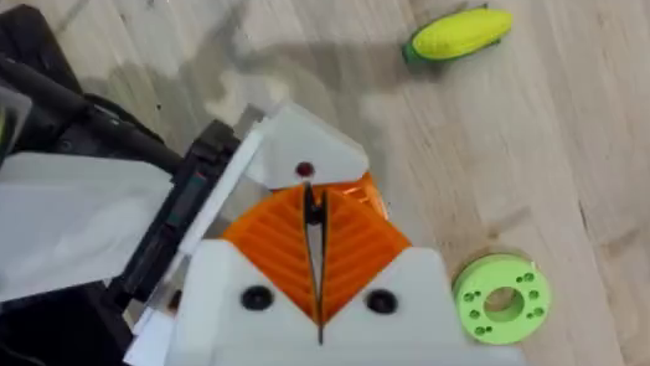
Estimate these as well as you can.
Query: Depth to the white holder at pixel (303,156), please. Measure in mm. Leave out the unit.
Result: 220
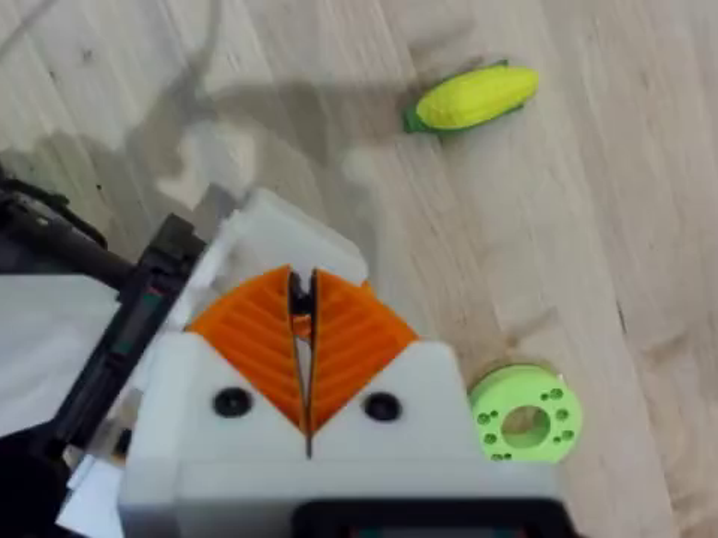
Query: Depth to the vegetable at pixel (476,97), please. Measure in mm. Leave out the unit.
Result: 350
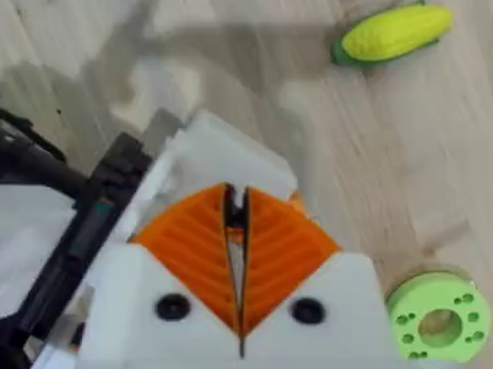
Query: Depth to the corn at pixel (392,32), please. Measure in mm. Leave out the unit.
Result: 352
